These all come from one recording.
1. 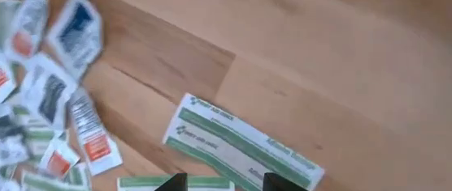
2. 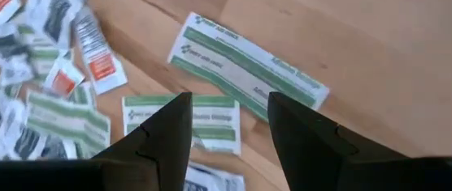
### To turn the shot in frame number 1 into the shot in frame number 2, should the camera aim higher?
no

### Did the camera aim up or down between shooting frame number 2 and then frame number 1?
up

